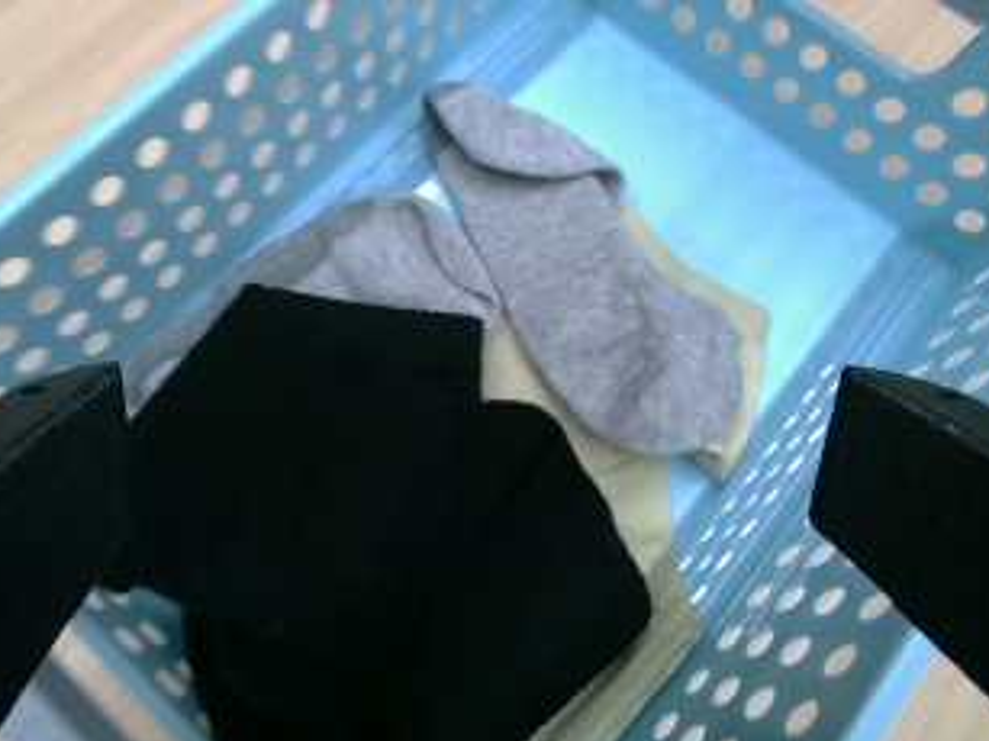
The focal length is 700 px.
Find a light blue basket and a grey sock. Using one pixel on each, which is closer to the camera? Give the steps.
Light blue basket: pixel (884, 194), depth ≈ 24.9 cm
Grey sock: pixel (633, 346), depth ≈ 21.6 cm
Comparison: 21.6 < 24.9
Closer to the camera: grey sock
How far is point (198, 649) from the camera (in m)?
0.171
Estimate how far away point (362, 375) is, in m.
0.195
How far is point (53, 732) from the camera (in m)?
0.128
